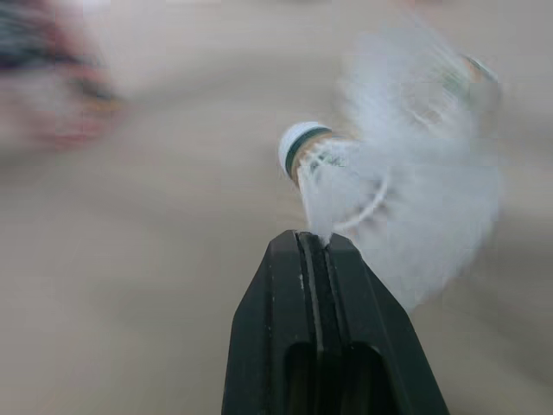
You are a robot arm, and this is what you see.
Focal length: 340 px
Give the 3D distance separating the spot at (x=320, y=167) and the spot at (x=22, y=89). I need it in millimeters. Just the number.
208
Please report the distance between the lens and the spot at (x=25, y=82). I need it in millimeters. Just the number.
210
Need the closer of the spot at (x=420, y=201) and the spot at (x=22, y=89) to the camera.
spot at (x=420, y=201)
